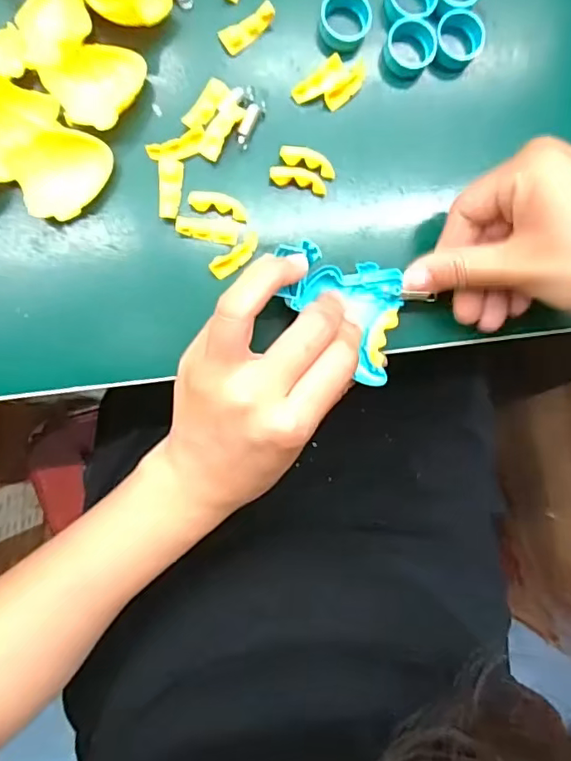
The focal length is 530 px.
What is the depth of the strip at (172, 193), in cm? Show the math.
Endpoints: (170, 158), (170, 221)
Physical size ~ 3.1 cm
Apparent size = 221 - 158 = 63 px
Depth = focal length * physical size / apparent size = 530 * 3.1 / 63 = 26.1 cm
